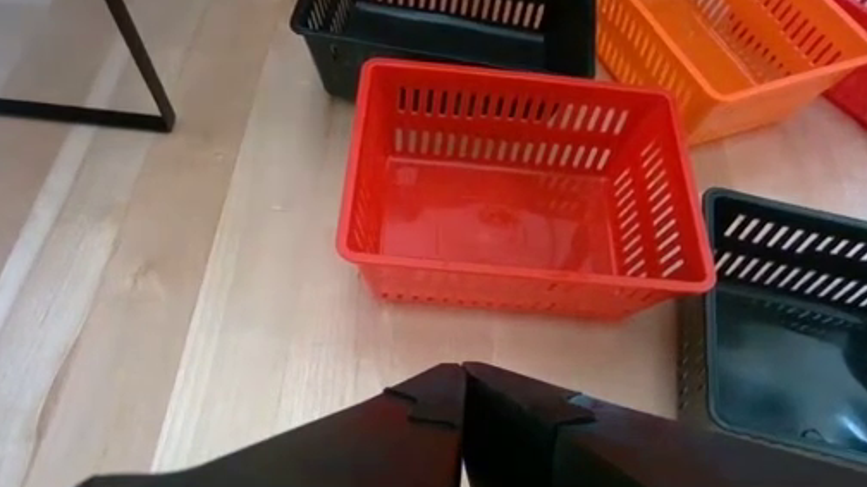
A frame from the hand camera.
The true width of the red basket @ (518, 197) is 6in.
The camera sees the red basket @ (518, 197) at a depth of 12in.
